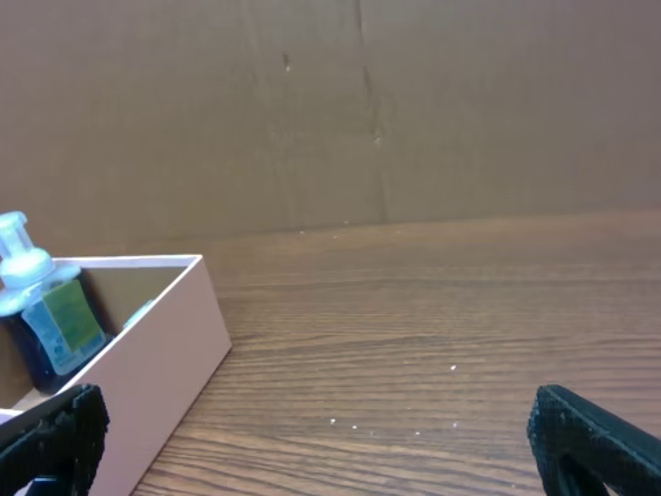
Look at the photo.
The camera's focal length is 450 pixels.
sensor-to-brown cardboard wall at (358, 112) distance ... 57.8 centimetres
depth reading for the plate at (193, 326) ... plate not found
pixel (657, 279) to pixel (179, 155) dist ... 60.7 centimetres
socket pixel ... not in view
